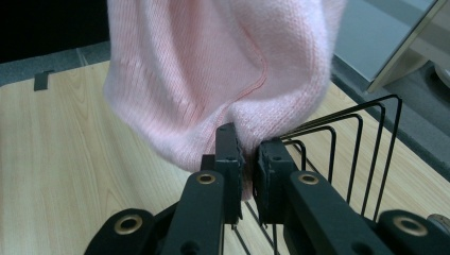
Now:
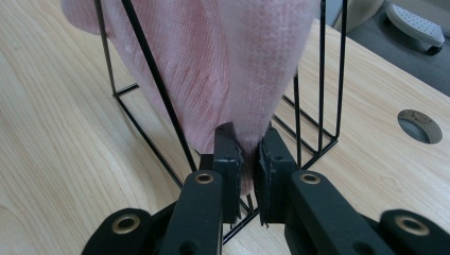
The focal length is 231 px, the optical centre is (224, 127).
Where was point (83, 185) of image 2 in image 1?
hidden
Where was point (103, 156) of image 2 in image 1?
hidden
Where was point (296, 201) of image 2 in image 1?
on the gripper
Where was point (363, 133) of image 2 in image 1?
hidden
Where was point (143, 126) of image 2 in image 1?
hidden
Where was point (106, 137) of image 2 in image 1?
hidden
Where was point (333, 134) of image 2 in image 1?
hidden
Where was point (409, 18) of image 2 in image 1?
out of view
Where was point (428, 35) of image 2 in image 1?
out of view
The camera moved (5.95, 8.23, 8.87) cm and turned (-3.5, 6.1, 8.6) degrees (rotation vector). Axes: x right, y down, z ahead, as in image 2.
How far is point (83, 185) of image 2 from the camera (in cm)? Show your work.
Match in image 1: hidden, so can't triangulate
Estimated depth ≈ 19.7 cm
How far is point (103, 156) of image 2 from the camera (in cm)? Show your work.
Match in image 1: hidden, so can't triangulate
Estimated depth ≈ 21.4 cm
